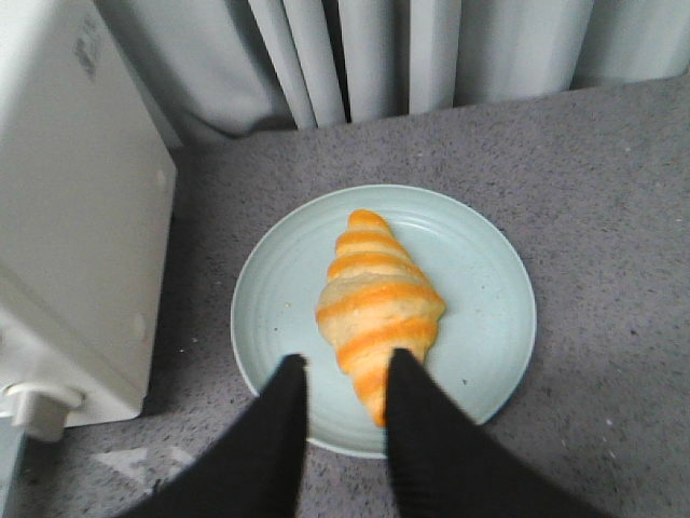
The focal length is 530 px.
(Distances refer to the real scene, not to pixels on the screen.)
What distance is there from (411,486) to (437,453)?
10mm

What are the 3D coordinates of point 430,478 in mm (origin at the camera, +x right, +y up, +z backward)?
(12, -33, -76)

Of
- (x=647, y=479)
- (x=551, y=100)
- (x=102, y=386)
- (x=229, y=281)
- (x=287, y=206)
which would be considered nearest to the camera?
(x=102, y=386)

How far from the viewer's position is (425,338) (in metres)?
0.33

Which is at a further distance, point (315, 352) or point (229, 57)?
point (229, 57)

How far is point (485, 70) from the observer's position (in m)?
0.50

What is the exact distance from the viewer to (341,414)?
329 mm

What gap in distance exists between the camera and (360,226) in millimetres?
385

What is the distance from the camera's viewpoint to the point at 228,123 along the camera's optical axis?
53.0 cm

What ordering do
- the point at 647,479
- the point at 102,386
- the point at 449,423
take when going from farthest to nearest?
the point at 647,479, the point at 102,386, the point at 449,423

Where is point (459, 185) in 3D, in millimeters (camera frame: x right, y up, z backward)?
(92, 52, -437)

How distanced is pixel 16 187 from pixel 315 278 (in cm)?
20.9

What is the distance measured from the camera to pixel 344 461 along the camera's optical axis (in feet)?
1.04

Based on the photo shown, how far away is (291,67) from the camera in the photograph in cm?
46.7

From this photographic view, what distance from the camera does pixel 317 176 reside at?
45.8cm

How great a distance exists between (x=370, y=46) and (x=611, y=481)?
0.37 m

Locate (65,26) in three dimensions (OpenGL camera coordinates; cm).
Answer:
(-15.0, 11.7, -28.1)

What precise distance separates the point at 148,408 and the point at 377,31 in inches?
13.49

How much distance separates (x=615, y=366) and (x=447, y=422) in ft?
0.98

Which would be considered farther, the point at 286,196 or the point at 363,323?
the point at 286,196

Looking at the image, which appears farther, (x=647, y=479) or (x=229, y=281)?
(x=229, y=281)

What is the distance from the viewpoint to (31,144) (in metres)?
0.24

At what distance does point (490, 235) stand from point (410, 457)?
30.7 centimetres
